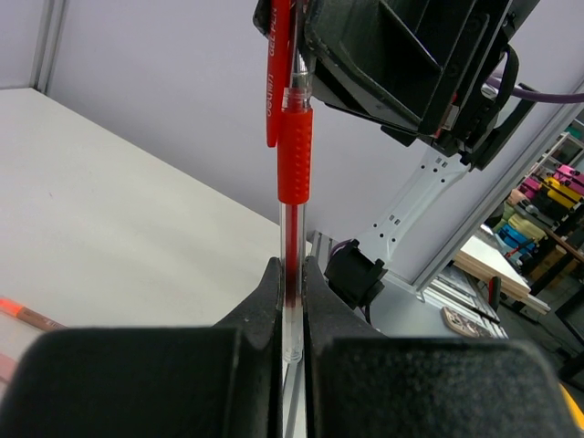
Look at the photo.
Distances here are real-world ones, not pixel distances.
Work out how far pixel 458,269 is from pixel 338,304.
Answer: 47 inches
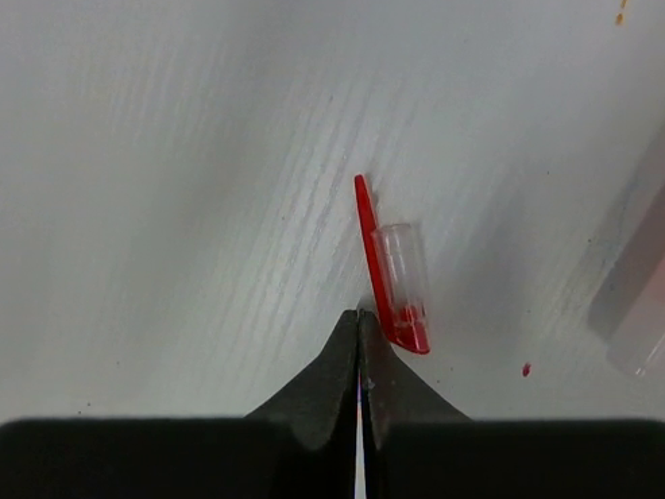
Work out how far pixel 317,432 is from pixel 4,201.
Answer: 6 inches
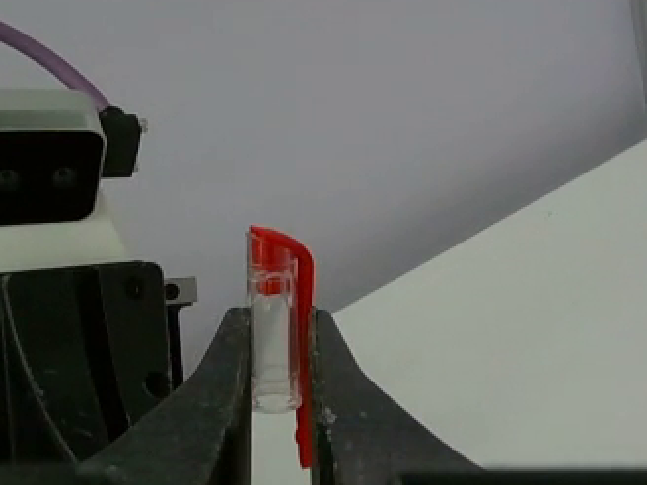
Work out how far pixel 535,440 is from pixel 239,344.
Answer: 19 inches
